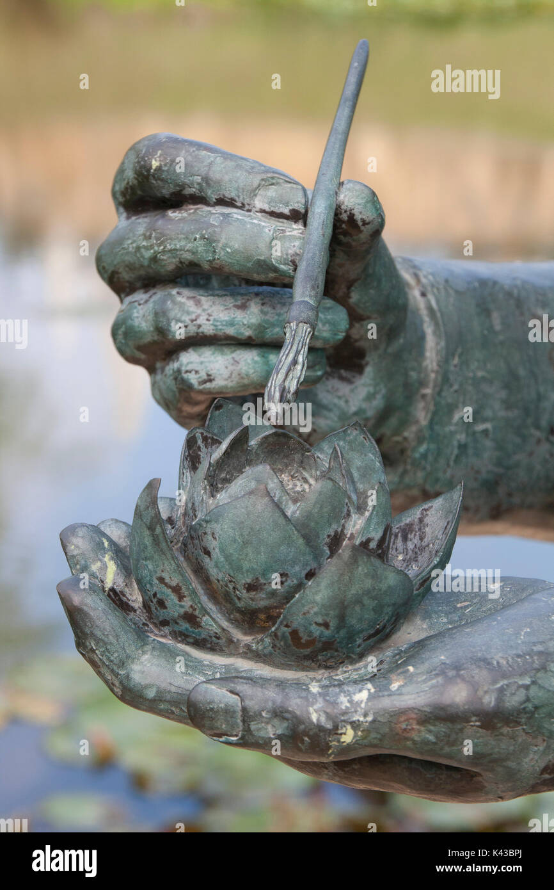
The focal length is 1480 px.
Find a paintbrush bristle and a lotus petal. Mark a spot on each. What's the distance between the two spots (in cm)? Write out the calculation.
Paintbrush bristle: pixel (289, 365), depth ≈ 52.7 cm
Lotus petal: pixel (168, 579), depth ≈ 49.7 cm
Difference in the image plane ≈ 8.4 cm
Depth difference = 52.7 - 49.7 = 3.0 cm
Straight-line distance = sqrt(difference in the image plane^2 + depth difference^2) = sqrt(8.4^2 + 3.0^2) = 8.9 cm
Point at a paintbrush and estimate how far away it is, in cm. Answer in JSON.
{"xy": [315, 246], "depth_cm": 55.7}
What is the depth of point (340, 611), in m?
0.478
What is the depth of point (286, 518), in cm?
47.4
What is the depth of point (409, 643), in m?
0.510
